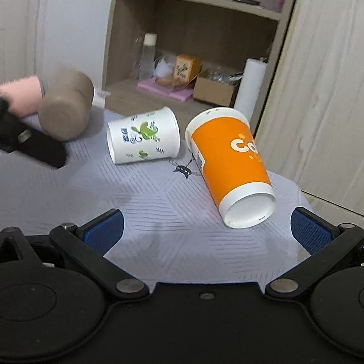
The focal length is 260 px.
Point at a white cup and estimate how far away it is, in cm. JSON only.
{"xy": [143, 140], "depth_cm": 28.3}
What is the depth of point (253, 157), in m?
0.27
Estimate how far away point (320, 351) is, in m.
0.04
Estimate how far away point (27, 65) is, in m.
1.12
